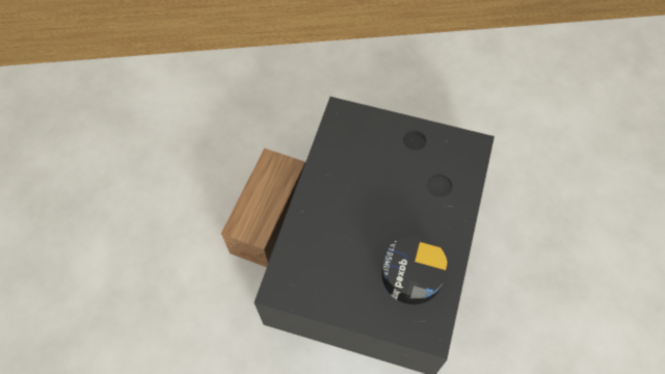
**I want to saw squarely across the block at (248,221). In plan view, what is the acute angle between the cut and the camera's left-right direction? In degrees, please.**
22

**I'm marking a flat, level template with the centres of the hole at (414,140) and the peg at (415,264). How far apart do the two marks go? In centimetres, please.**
11.5

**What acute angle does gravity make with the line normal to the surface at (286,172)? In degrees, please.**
0

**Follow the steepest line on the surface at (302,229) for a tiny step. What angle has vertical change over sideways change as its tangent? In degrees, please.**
0

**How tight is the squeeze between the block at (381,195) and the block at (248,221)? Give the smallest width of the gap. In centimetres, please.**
0.4

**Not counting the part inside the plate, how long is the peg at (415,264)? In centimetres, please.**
2.1

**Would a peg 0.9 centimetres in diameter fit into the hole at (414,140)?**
Yes.

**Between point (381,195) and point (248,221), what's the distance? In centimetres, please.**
10.8

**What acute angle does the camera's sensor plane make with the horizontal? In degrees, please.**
27

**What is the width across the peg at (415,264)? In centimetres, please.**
4.5

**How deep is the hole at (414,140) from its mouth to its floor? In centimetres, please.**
0.6

